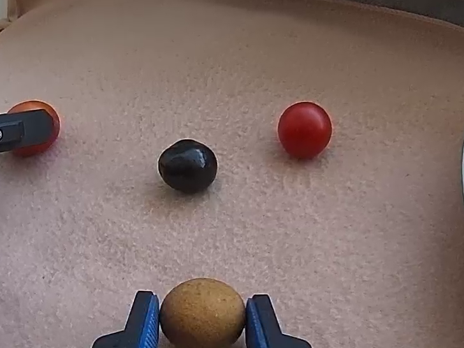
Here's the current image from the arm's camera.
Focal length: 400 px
### The dark plum @ x=188, y=164 width? [inches]
0.9 inches

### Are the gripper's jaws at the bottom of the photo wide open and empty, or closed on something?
The jaws are closed on a round brown object.

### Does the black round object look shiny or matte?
It looks shiny, with bright reflections on its skin.

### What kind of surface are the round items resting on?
They are resting on a pinkish-beige, cloth-like surface.

### depth check: the small brown fruit @ x=203, y=325 vs the small red tomato @ x=303, y=130, which is farther
the small red tomato

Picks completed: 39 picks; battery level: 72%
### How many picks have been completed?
39 picks have been completed.

